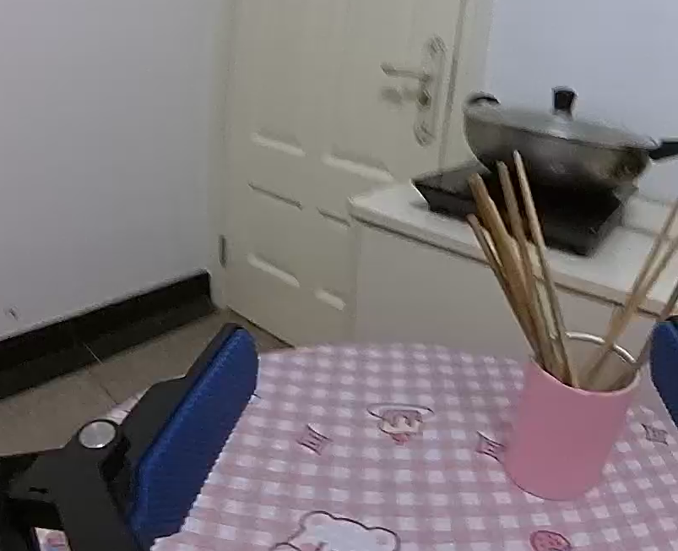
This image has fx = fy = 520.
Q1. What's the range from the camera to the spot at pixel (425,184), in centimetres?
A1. I'd estimate 71.7 centimetres.

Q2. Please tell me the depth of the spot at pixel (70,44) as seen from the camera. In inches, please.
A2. It's 49.3 inches away.

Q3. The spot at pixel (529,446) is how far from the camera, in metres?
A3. 0.345 metres.

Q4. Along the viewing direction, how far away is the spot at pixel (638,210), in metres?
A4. Around 0.838 metres.

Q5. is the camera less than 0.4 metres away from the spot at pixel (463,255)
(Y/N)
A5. N.

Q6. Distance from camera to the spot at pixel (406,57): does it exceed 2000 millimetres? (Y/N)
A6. N.

